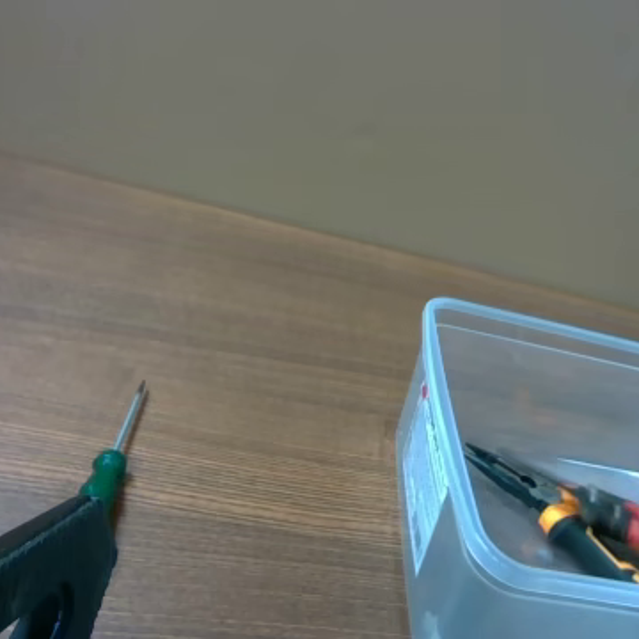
[INFO] the screwdriver near (109,467) fingertip range: 227 mm
[INFO] the container near (606,407) L-R distance from jaws: right 144 mm
[INFO] the container near (606,407) depth value: 380 mm
